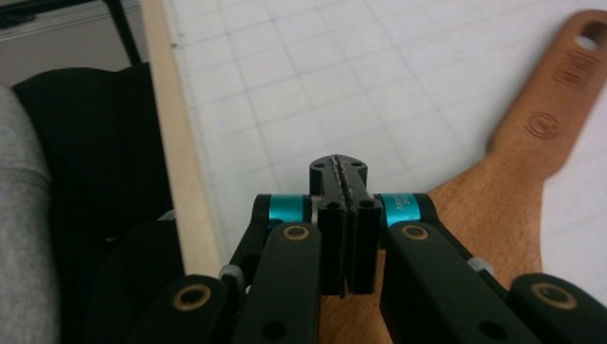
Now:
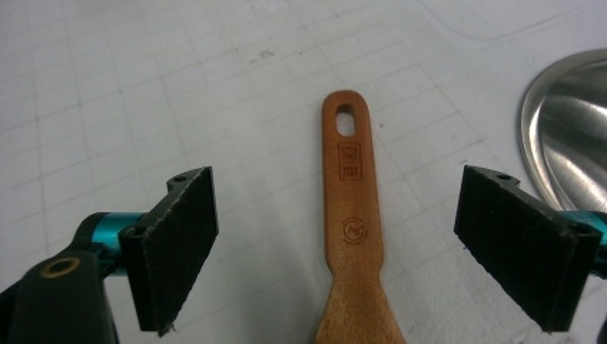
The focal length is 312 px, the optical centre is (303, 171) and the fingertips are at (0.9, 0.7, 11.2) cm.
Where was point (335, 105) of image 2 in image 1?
[585, 19]
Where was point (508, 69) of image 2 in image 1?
out of view
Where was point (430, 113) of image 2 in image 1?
out of view
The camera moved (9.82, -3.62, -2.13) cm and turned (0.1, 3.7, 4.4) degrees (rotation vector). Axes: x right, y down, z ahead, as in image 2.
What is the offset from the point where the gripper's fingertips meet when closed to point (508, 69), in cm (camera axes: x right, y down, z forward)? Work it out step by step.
Match in image 1: out of view, so can't triangulate
Depth ≈ 18.2 cm
Right of the camera ≈ 12.1 cm
Down from the camera ≈ -6.0 cm
From the fingertips = (right, down, depth) − fingertips = (12.1, -6.0, 18.2) − (0.9, 0.7, 11.2) = (11.2, -6.7, 7.0) cm
Between the fingers? no
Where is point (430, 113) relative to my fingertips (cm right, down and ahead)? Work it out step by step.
Match in image 1: out of view, so can't triangulate
Depth ≈ 16.9 cm
Right of the camera = (x − centre x) × depth ÷ focal length = (430 − 303) × 16.9 ÷ 312 = 6.9 cm
Down from the camera = (y − centre y) × depth ÷ focal length = (113 − 171) × 16.9 ÷ 312 = -3.1 cm
From the fingertips = (right, down, depth) − fingertips = (6.9, -3.1, 16.9) − (0.9, 0.7, 11.2) = (6.0, -3.8, 5.7) cm
Between the fingers? no
